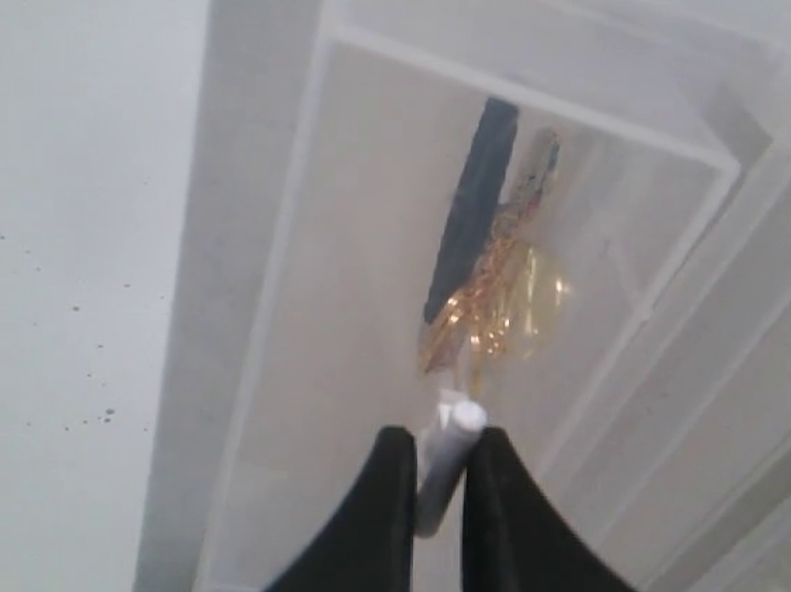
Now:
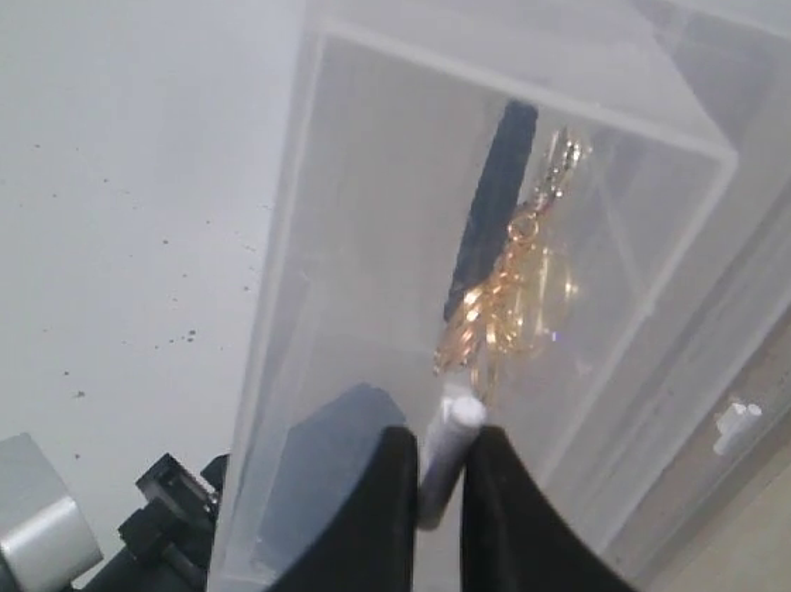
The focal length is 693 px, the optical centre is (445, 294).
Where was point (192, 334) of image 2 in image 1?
[110, 414]
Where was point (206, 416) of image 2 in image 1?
[127, 504]
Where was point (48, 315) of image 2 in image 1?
out of view
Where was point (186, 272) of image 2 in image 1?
[102, 344]
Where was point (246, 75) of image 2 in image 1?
[171, 121]
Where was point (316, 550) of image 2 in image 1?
on the gripper
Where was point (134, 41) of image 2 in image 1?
[36, 80]
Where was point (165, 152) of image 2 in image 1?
[75, 208]
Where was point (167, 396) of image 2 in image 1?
[80, 483]
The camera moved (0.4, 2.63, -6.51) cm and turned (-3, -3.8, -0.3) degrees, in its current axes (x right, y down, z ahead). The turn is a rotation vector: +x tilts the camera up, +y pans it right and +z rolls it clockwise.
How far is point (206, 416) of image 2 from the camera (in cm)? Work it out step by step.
Same point in image 1: (127, 504)
Lens distortion: small
Corrected for the turn = (127, 504) rotated by (3, 3.8, 0.3) degrees = (184, 458)
Shift in y = 458 - 416 = 42 px
Pixels from centre = 458 - 294 = 164 px
Depth = (focal length * move down - pixels from centre * move ahead) / shift = (693 * 2.63 - 164 * (-6.51)) / 42 = (1822.59 - (-1067.64)) / 42 = 2890.23 / 42 = 68.8 cm
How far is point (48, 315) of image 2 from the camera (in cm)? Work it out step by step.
Same point in image 1: out of view, so can't triangulate
Depth ≈ 62.5 cm
